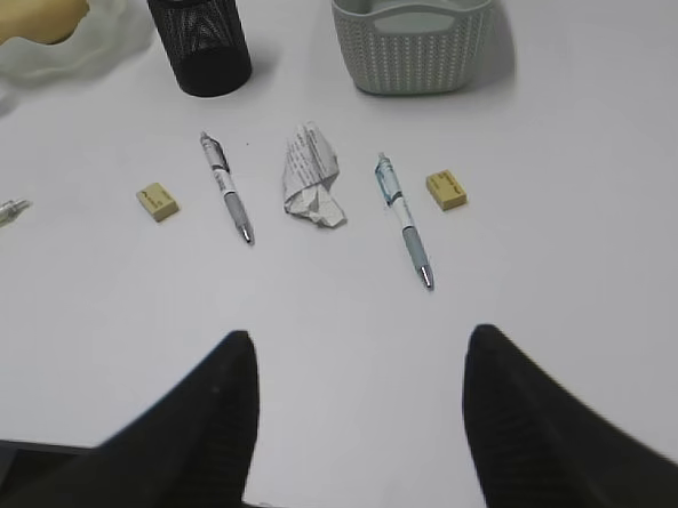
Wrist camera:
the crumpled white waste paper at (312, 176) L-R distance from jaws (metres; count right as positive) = -0.033
